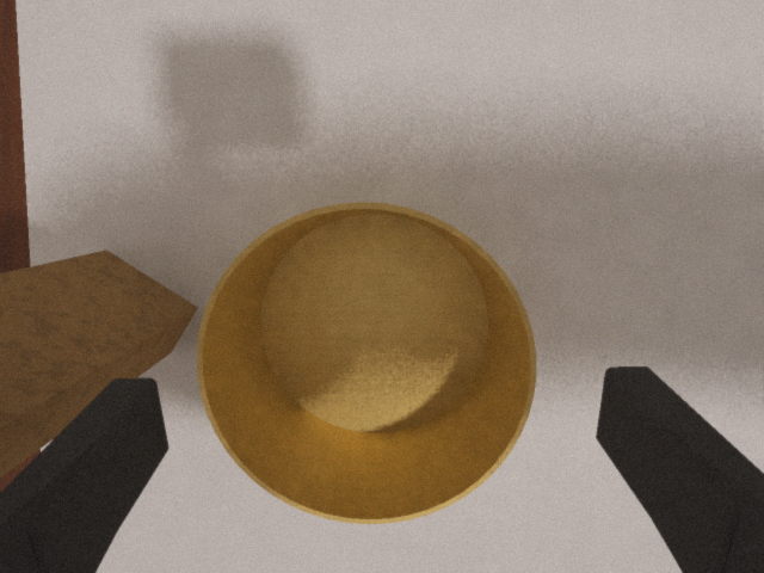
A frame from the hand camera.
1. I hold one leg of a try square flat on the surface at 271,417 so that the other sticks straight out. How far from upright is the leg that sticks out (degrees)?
84 degrees.
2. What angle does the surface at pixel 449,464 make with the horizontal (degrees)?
86 degrees.
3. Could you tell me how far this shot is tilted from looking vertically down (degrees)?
12 degrees.
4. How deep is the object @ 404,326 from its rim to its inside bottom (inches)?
1.6 inches.
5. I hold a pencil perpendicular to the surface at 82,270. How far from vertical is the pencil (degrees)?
90 degrees.
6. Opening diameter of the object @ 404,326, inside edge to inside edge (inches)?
3.4 inches.
